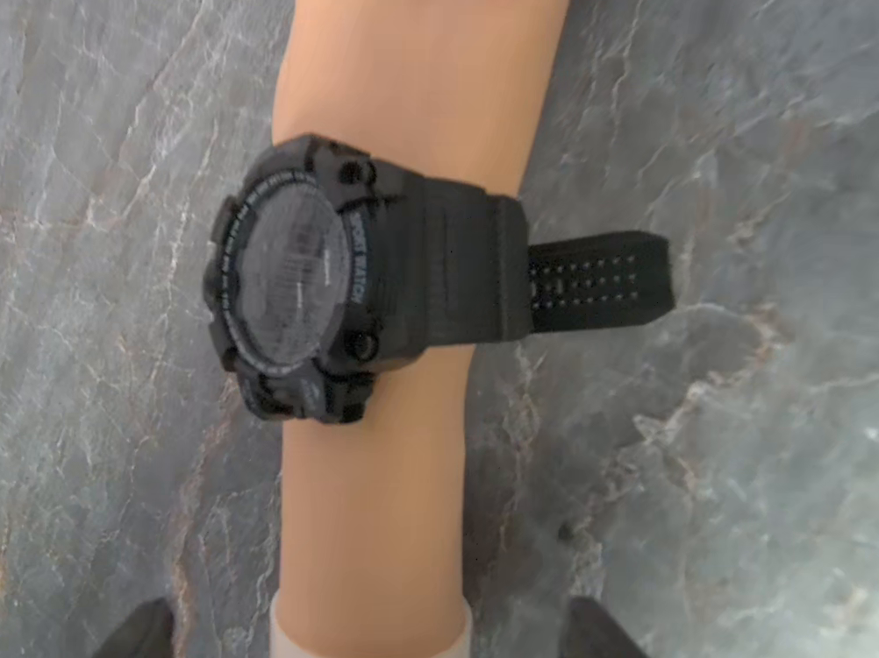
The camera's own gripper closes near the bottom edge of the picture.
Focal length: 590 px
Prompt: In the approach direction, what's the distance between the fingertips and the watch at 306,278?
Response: 44 millimeters.

